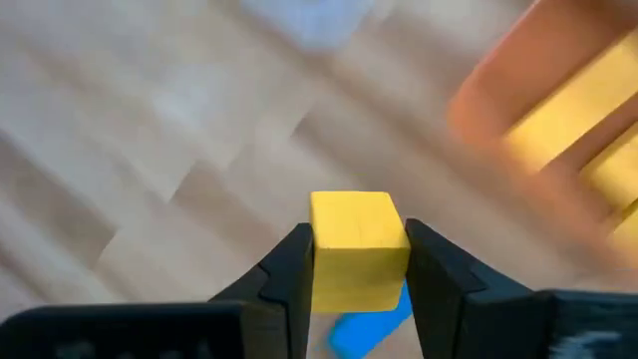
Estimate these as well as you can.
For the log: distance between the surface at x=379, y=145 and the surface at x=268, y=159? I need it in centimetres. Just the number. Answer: 7.9
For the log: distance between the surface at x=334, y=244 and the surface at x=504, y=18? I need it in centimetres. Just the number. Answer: 21.5
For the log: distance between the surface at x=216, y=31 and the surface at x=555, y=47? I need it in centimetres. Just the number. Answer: 23.4
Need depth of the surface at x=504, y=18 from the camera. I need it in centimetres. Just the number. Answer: 21.7
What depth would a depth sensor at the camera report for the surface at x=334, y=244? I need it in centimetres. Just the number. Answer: 9.0
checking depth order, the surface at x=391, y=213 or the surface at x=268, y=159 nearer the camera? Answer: surface at x=391, y=213
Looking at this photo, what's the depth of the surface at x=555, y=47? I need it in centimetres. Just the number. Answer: 21.2
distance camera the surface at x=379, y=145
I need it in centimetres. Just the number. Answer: 22.6
